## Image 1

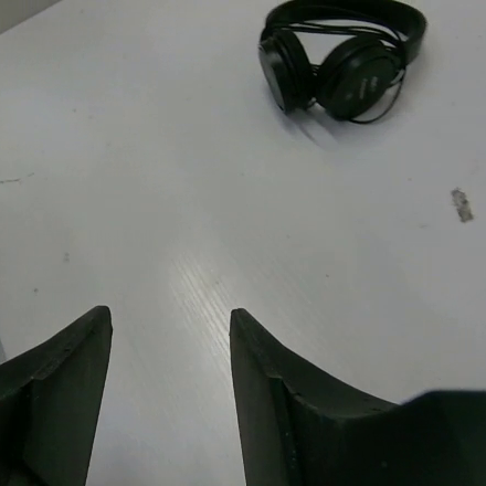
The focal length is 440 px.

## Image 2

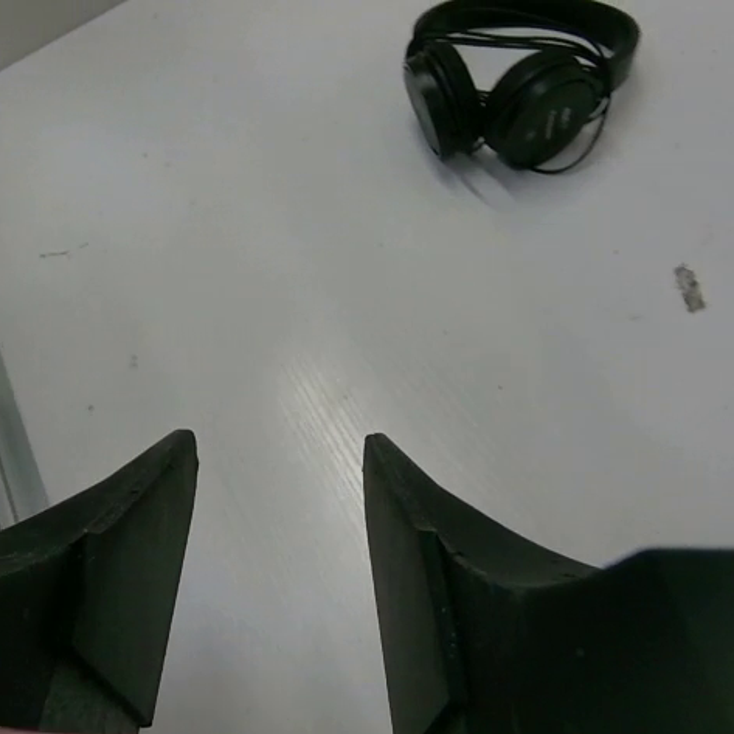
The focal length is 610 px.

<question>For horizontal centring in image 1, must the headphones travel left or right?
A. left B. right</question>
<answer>A</answer>
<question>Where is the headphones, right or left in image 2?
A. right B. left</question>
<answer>A</answer>
